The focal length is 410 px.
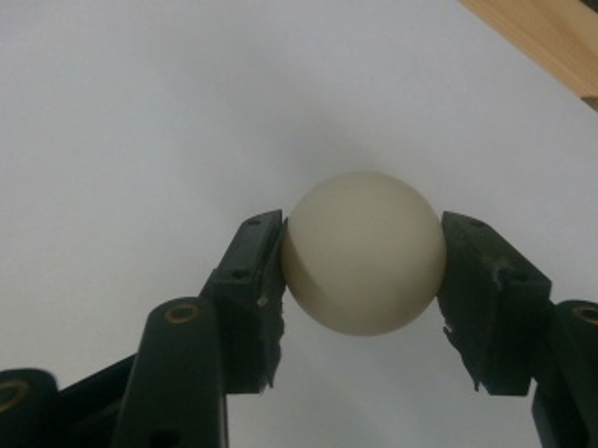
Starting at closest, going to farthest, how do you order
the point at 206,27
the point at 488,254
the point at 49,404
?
the point at 49,404, the point at 488,254, the point at 206,27

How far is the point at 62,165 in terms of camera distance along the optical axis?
0.227 m

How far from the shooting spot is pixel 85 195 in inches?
8.78

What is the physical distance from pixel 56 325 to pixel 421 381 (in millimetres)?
185

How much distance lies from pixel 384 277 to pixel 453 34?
24.0cm

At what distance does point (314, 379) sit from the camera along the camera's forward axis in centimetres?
20.4

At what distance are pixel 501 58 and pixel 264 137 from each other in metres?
0.168

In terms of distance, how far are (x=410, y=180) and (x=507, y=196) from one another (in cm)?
6.0

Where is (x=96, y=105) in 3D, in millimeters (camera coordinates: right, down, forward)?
(-116, -68, 237)

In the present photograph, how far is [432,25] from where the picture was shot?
0.871 ft

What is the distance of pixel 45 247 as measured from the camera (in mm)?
215

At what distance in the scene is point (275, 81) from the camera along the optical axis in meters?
0.248

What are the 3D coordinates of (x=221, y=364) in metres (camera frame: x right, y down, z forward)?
(-0.011, 0.021, 0.061)

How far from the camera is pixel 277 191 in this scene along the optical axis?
0.752 ft

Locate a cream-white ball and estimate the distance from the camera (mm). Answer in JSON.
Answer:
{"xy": [365, 252], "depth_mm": 88}

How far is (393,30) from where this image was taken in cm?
26.2

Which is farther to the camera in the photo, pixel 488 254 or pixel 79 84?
pixel 79 84

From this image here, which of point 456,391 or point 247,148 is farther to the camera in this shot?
point 247,148
